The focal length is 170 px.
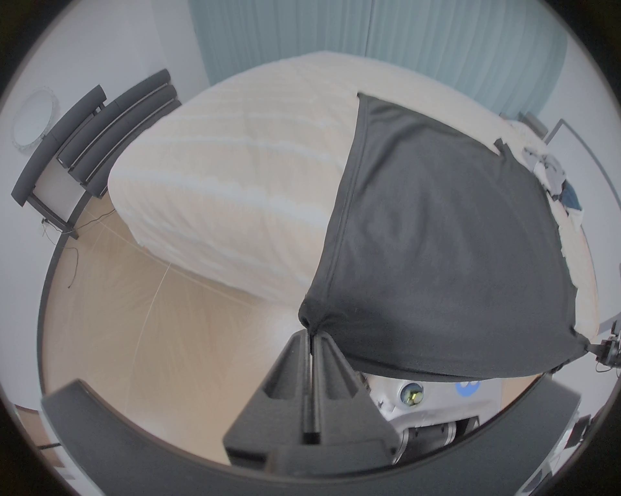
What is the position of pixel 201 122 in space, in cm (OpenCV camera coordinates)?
(-18.7, -21.5, 21.3)

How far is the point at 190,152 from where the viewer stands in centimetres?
17.7

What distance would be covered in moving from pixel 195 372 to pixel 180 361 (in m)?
0.07

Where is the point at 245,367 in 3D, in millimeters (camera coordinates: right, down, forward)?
(-198, 365, 430)

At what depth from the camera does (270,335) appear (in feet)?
1.54

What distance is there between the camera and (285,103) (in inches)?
9.13

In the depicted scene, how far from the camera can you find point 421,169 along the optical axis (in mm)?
154

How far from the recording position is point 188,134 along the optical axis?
19.7 cm

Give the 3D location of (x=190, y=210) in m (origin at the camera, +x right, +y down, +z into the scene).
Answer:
(-0.135, -0.043, 0.162)

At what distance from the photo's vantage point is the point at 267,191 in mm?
152

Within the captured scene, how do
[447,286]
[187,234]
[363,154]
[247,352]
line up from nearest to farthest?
[447,286], [363,154], [187,234], [247,352]

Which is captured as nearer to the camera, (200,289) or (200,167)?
(200,167)

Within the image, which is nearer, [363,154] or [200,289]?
[363,154]

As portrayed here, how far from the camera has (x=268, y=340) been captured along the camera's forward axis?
0.46 metres

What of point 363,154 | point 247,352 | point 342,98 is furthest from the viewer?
point 247,352

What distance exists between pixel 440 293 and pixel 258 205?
0.18 meters

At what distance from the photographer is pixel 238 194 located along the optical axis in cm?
15.2

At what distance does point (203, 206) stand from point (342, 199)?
143 millimetres

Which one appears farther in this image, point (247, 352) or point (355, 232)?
point (247, 352)

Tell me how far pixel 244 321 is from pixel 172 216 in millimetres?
416

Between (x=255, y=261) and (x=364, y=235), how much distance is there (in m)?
0.12

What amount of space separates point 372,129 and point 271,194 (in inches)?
6.55

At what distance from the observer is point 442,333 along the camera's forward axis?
10.7 centimetres
